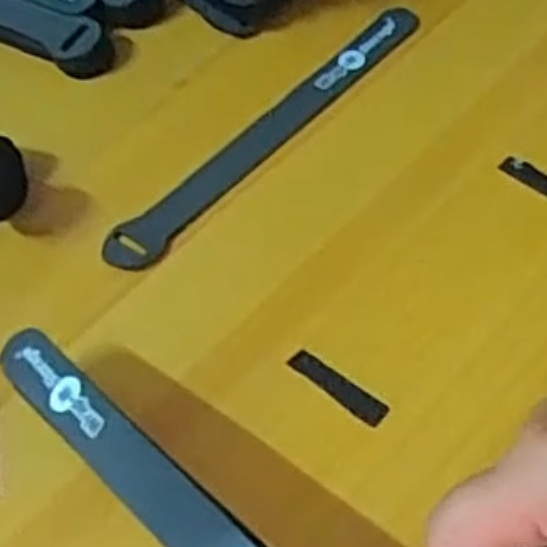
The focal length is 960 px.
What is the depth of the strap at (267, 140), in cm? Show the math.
Endpoints: (110, 267), (418, 19)
Real size ~ 18.2 cm
Size in pixels = sqrt((418 - 110)**2 + (267 - 19)**2) = 395 px
Depth = focal length * real size / size in pixels = 960 * 18.2 / 395 = 44.2 cm
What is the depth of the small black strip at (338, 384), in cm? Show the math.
Endpoints: (290, 357), (384, 420)
Real size ~ 4.4 cm
Size in pixels = sqrt((384 - 290)**2 + (420 - 357)**2) = 113 px
Depth = focal length * real size / size in pixels = 960 * 4.4 / 113 = 37.4 cm
